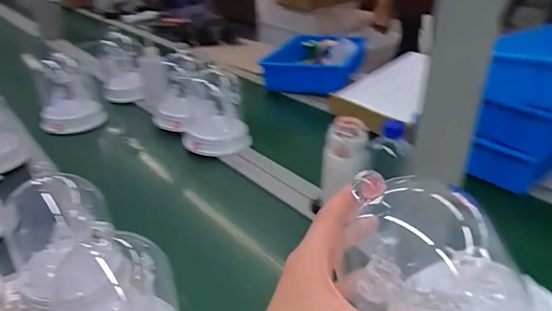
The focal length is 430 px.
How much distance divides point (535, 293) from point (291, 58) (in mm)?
1327

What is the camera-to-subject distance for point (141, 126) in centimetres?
116.3

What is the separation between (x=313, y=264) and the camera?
31.3 cm

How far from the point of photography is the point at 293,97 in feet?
4.33

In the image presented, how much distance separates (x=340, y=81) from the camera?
1.38 m

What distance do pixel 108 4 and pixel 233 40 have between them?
1175 millimetres

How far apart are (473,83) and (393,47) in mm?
2189

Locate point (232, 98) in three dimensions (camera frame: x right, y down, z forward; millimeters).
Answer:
(-101, -132, 1006)

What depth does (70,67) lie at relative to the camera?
1.11 meters

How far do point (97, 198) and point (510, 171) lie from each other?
72.3cm

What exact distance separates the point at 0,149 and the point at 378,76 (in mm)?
984

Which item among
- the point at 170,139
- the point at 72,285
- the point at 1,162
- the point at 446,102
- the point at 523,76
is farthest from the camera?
the point at 170,139

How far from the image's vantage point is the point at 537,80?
2.320ft

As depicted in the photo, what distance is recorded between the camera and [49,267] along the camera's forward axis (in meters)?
0.59

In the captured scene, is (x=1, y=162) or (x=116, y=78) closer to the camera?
(x=1, y=162)

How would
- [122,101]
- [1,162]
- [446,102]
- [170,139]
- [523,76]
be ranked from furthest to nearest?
[122,101], [170,139], [1,162], [523,76], [446,102]

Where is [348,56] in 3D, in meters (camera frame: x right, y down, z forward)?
(0.228, -0.313, 1.360)

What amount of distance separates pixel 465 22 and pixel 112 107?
3.578 ft

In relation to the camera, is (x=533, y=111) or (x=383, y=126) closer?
(x=383, y=126)

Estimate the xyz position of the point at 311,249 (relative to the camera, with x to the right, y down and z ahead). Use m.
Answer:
(0.027, 0.070, 0.321)

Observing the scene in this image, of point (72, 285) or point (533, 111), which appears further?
point (533, 111)

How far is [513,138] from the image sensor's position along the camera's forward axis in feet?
2.53

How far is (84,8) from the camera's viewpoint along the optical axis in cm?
254.9
